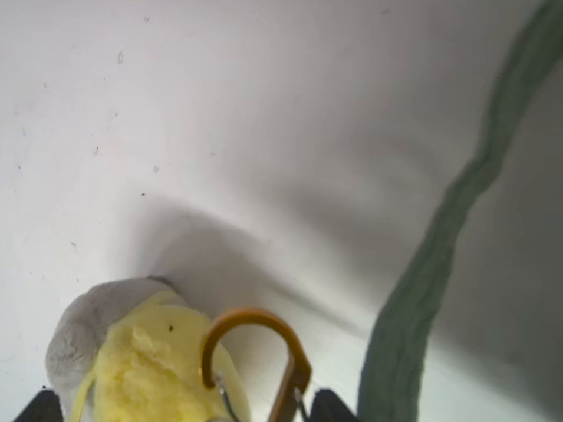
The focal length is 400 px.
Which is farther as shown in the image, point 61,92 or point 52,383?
point 61,92

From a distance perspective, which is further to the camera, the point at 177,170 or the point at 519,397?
the point at 177,170

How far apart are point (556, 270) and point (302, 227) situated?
0.07 metres

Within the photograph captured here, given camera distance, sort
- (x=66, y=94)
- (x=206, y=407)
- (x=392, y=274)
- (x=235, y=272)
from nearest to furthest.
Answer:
(x=206, y=407) < (x=392, y=274) < (x=235, y=272) < (x=66, y=94)

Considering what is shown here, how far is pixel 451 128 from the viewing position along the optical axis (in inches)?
5.53

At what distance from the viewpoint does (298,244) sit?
6.26 inches

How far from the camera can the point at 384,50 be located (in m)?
0.15

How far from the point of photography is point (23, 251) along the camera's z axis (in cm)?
22.4

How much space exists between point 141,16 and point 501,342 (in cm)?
18.8

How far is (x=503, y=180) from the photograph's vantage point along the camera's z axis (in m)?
0.14

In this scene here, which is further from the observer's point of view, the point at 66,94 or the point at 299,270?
the point at 66,94

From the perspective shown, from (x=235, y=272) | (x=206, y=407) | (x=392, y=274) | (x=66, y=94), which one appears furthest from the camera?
(x=66, y=94)

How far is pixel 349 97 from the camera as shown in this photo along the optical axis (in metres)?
0.15

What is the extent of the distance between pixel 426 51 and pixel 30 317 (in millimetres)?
244

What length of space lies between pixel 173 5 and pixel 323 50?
0.257 feet

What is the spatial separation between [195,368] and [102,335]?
36 millimetres

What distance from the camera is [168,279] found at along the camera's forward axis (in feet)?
0.60

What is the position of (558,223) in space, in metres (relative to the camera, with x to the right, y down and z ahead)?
(0.074, 0.002, 0.133)

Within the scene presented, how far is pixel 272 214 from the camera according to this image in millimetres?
162

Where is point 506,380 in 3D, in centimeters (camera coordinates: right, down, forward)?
(6.2, 4.5, 13.8)

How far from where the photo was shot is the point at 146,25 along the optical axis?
0.18m

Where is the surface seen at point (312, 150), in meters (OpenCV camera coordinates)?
(0.010, -0.022, 0.156)
